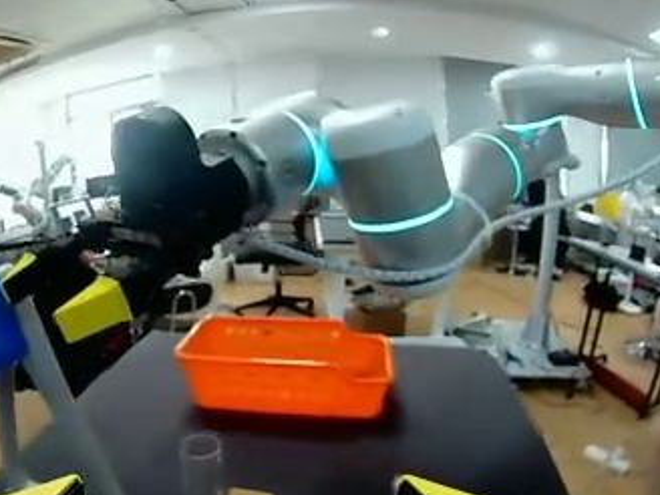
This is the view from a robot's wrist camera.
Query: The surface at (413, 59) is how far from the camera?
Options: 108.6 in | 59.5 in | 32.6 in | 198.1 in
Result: 198.1 in
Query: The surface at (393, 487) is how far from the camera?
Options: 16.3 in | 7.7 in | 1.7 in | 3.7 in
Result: 16.3 in
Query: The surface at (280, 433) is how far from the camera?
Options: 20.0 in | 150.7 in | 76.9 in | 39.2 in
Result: 20.0 in
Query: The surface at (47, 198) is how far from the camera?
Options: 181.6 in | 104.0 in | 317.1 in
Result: 104.0 in
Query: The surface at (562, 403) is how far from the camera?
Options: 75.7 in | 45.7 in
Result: 75.7 in
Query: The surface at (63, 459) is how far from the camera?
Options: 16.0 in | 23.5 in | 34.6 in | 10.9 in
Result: 16.0 in
